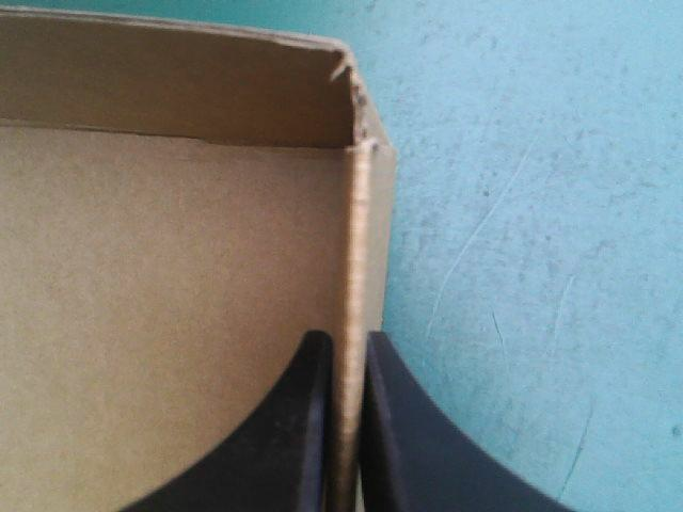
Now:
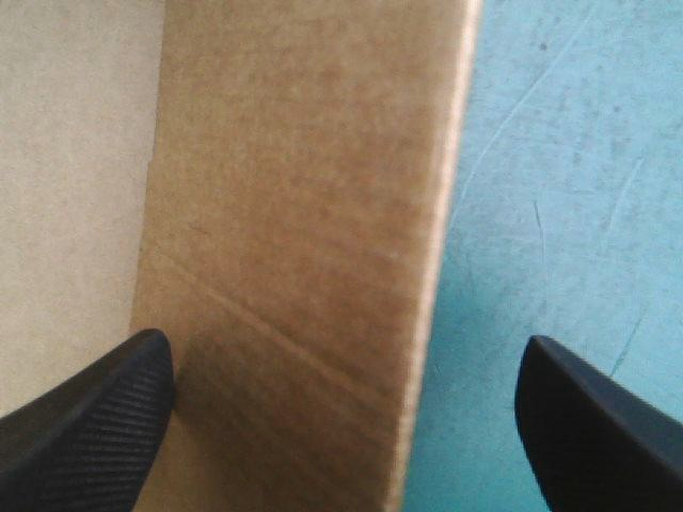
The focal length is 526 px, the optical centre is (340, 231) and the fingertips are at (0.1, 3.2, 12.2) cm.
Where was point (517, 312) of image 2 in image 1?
[488, 408]
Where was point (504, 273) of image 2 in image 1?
[474, 375]
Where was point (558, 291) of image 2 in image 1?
[520, 389]
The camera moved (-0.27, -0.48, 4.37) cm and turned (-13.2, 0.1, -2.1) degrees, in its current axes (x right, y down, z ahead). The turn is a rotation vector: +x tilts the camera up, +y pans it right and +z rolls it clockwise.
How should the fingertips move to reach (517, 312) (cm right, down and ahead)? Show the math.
Same point in image 1: (488, 408)
Lens distortion: small
Without the rotation = (488, 408) rotated by (13.2, -0.1, 2.1) degrees = (476, 286)
Shift in x = 476 - 517 = -41 px
Pixels from centre = 476 - 340 = 136 px
Depth = (focal length · move right - pixels from centre · move ahead) / shift = (526 · (-0.27) - 136 · 4.37) / (-41) = (-142.02 - 594.32) / (-41) = -736.34 / (-41) = 18.0 cm
Right of the camera = (x - centre x) · depth / focal length = (517 - 340) · 18.0 / 526 = 6.1 cm
Down from the camera = (y - centre y) · depth / focal length = (312 - 231) · 18.0 / 526 = 2.8 cm
Offset = (right, down, depth) - fingertips = (6.1, 2.8, 18.0) - (0.1, 3.2, 12.2) = (6.0, -0.4, 5.8) cm
Between the fingers? no
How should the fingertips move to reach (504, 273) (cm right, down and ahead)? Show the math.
Same point in image 1: (474, 375)
Lens distortion: small
Without the rotation = (474, 375) rotated by (13.2, -0.1, 2.1) degrees = (465, 255)
Shift in x = 465 - 504 = -39 px
Pixels from centre = 465 - 340 = 125 px
Depth = (focal length · move right - pixels from centre · move ahead) / shift = (526 · (-0.27) - 125 · 4.37) / (-39) = (-142.02 - 546.25) / (-39) = -688.27 / (-39) = 17.6 cm
Right of the camera = (x - centre x) · depth / focal length = (504 - 340) · 17.6 / 526 = 5.5 cm
Down from the camera = (y - centre y) · depth / focal length = (273 - 231) · 17.6 / 526 = 1.4 cm
Offset = (right, down, depth) - fingertips = (5.5, 1.4, 17.6) - (0.1, 3.2, 12.2) = (5.4, -1.8, 5.4) cm
Between the fingers? no
